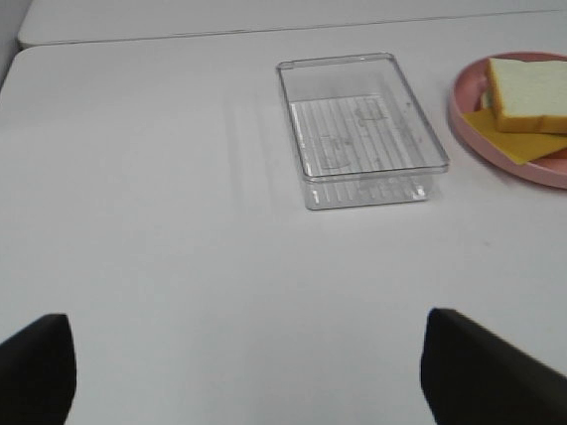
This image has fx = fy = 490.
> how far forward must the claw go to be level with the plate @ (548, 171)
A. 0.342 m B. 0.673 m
A. 0.342 m
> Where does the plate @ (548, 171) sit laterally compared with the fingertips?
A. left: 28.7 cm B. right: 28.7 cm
B. right: 28.7 cm
